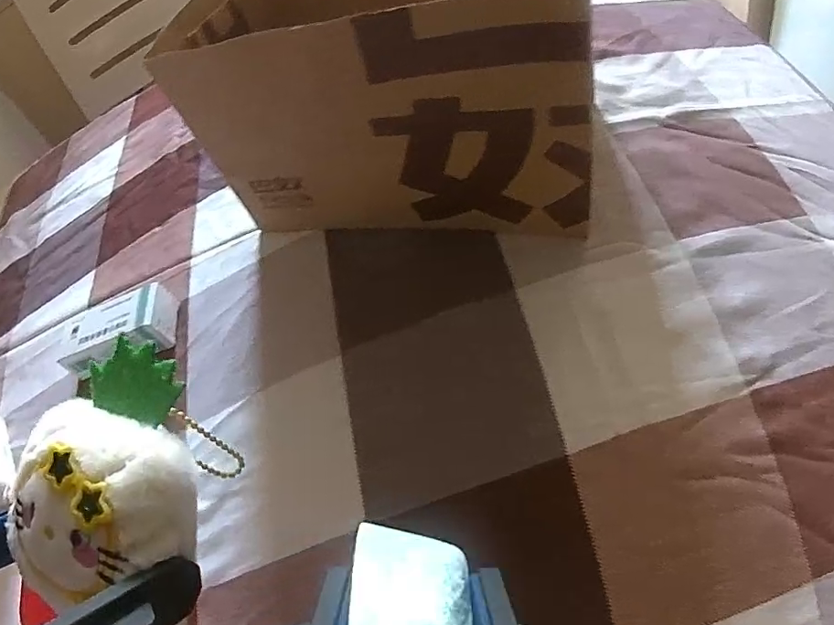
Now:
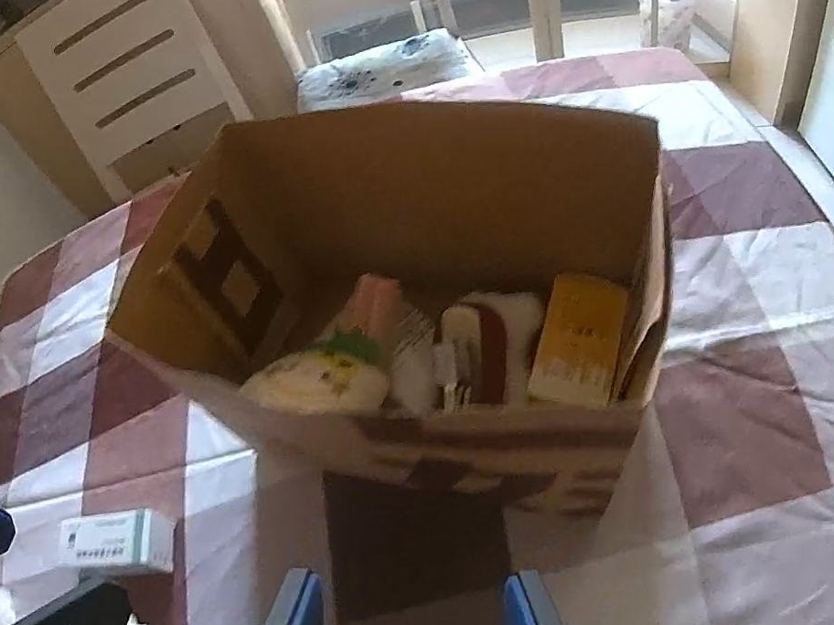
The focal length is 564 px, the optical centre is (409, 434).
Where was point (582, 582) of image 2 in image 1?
[582, 284]
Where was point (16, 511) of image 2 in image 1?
[18, 349]
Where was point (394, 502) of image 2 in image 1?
[393, 241]
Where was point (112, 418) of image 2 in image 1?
[119, 244]
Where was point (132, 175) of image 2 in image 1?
hidden
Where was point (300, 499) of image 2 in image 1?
[303, 256]
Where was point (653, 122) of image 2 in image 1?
out of view
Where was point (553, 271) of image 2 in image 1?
hidden
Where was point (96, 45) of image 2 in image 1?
[90, 0]
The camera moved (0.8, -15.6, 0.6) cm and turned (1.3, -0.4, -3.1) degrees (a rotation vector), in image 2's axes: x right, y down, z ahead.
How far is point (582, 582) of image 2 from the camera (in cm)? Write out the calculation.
Same point in image 1: (582, 284)
Lens distortion: too large to triangulate
Depth ≈ 29.7 cm
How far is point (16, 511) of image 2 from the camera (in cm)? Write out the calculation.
Same point in image 1: (18, 349)
Lens distortion: too large to triangulate
Depth ≈ 41.6 cm
